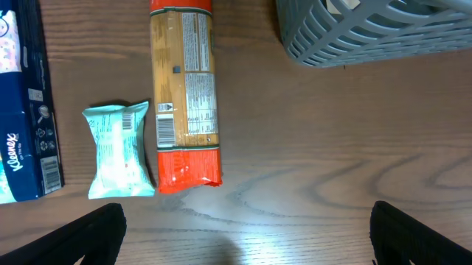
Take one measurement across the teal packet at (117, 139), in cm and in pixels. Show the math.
Physical size ≈ 12.5 cm
Edge pixels: (115, 104), (121, 197)
Size in the image = √((121 − 115)² + (197 − 104)²) = 93 px
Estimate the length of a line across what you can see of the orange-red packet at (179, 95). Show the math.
Physical size ≈ 8.1 cm
Edge pixels: (154, 97), (215, 93)
Size in the image = √((215 − 154)² + (97 − 93)²) = 61 px
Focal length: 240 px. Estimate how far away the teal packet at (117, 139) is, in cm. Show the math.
Depth = focal length × physical size ÷ size in the image = 240 × 12.5 ÷ 93 = 32.3 cm
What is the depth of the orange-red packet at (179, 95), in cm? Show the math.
Depth = focal length × physical size ÷ size in the image = 240 × 8.1 ÷ 61 = 31.9 cm
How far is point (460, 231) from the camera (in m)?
0.375
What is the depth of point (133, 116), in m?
0.313
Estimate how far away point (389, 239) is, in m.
0.080
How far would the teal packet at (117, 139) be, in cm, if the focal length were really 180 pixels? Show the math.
Depth = focal length × physical size ÷ size in the image = 180 × 12.5 ÷ 93 = 24.2 cm
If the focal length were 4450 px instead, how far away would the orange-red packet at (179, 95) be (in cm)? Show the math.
Depth = focal length × physical size ÷ size in the image = 4450 × 8.1 ÷ 61 = 590.9 cm
